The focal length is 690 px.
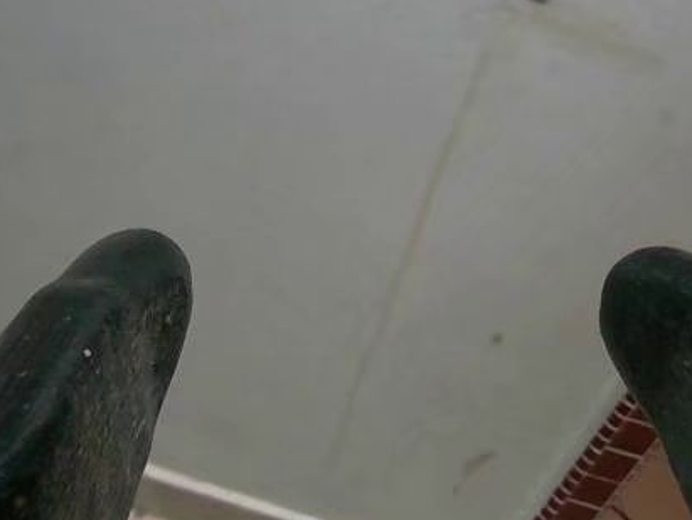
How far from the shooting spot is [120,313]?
0.252 feet

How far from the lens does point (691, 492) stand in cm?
8.5

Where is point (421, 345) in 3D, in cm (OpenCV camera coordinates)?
(9.4, 10.4, 84.1)

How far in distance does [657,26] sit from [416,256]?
0.34 m

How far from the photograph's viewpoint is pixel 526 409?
0.88m

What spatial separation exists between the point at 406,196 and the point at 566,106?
0.614 feet

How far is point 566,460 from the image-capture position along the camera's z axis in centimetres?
90.8

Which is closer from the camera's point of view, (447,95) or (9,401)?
(9,401)

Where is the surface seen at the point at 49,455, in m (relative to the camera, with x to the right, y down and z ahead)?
(-0.026, 0.017, 0.061)

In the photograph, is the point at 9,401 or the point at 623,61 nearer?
the point at 9,401

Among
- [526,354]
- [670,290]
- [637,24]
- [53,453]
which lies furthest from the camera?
[526,354]

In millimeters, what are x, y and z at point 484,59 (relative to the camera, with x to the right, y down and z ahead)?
(133, -191, 637)

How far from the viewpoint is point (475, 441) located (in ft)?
3.02

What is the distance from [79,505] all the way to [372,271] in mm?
725

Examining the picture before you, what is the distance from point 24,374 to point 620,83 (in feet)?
2.19

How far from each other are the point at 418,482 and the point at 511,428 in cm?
16.1

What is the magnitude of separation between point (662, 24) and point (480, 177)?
22.3 centimetres

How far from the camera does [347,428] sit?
92.7 cm

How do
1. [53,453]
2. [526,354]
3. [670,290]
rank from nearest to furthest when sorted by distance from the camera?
1. [53,453]
2. [670,290]
3. [526,354]

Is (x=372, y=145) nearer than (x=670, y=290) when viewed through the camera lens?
No

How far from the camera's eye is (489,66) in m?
0.64

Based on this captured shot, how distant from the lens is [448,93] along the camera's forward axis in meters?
0.66

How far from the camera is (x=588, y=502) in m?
0.90
